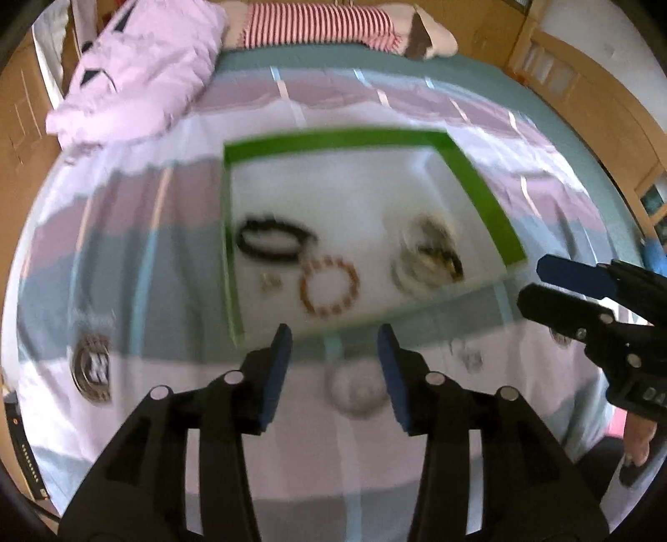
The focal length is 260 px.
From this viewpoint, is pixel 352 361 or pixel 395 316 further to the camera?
pixel 395 316

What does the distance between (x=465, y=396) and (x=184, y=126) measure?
518 mm

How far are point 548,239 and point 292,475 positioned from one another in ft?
1.54

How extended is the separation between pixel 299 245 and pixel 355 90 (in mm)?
408

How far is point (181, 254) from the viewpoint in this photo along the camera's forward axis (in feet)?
0.82

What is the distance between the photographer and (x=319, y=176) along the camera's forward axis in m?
0.31

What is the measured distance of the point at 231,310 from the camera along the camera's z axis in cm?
16.4

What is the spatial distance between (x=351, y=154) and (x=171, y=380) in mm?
321

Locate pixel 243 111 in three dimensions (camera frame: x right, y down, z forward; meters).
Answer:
(-0.161, -0.278, 0.381)

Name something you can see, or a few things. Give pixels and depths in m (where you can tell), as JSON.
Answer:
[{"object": "brown beaded bracelet", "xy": [331, 287]}, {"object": "red-striped plush toy", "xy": [317, 23]}, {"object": "green-rimmed tray", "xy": [333, 139], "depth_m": 0.268}, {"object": "crumpled pink quilt", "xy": [138, 74]}, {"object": "pale bracelet", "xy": [358, 390]}, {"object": "black bracelet", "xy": [271, 242]}]

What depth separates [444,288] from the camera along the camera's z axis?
0.834ft

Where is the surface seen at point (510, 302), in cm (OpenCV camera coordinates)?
(21.9, 4.6, 26.0)

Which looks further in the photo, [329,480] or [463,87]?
[463,87]

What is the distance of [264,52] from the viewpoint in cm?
55.7

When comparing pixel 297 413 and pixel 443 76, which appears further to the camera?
pixel 443 76

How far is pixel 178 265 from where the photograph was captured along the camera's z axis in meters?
0.24

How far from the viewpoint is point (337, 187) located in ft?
1.01

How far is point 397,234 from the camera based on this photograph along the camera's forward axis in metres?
0.29
